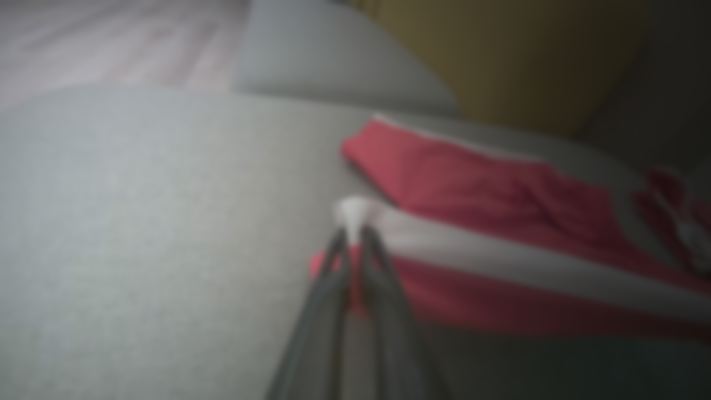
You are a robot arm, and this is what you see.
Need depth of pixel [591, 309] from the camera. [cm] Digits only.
12.2
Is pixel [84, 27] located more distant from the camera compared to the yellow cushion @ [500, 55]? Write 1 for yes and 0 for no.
1
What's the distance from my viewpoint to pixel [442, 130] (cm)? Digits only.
42.1
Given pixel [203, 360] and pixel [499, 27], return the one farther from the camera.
pixel [499, 27]
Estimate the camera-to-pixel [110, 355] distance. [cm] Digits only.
14.0
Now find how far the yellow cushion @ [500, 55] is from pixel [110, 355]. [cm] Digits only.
82.6
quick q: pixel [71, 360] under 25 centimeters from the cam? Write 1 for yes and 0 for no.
1
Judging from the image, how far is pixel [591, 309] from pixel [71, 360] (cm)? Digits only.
26.3
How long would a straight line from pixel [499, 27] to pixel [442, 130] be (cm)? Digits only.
44.2
